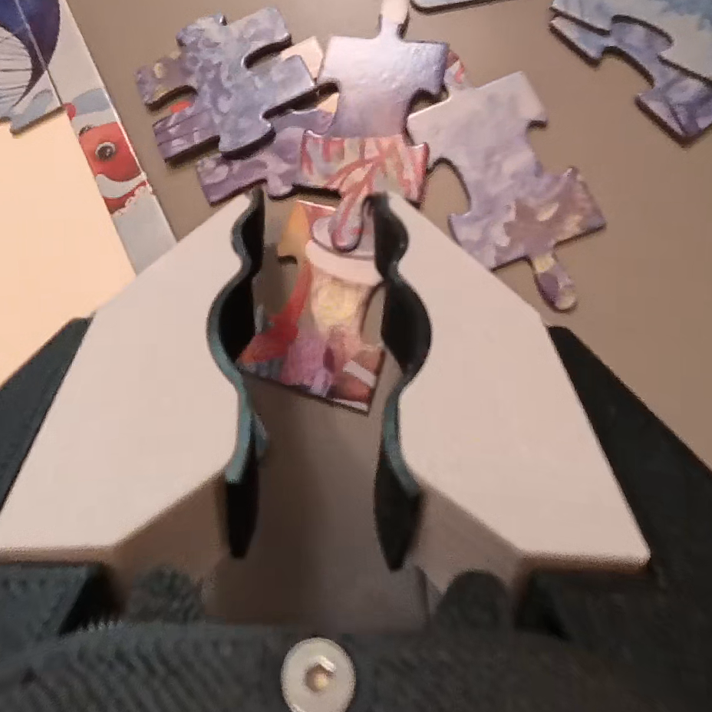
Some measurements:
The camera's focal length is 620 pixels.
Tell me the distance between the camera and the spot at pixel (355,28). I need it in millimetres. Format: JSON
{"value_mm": 163}
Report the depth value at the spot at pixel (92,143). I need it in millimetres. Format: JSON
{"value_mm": 167}
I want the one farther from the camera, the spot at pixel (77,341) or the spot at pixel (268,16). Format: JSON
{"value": "spot at pixel (268,16)"}
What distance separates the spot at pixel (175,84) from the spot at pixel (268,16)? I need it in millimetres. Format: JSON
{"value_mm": 34}
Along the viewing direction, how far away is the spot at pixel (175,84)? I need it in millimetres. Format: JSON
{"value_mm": 166}
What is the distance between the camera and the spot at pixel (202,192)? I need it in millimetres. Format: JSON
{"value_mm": 162}
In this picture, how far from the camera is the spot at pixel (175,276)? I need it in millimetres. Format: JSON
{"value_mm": 100}
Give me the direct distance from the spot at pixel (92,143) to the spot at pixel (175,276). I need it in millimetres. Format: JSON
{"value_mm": 94}
